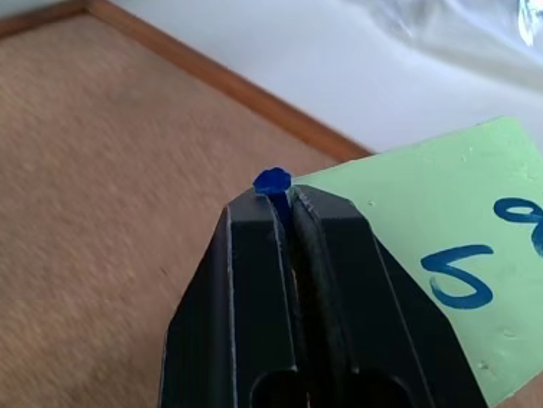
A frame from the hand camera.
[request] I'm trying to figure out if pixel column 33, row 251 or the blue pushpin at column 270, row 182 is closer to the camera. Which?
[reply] the blue pushpin at column 270, row 182
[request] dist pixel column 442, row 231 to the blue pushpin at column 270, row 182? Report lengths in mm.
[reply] roughly 50 mm
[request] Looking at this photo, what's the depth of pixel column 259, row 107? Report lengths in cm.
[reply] roughly 30.0 cm
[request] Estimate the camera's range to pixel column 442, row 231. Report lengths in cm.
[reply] roughly 13.1 cm
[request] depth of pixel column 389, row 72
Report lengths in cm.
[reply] roughly 37.2 cm
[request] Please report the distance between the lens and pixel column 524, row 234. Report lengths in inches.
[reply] roughly 5.4 in
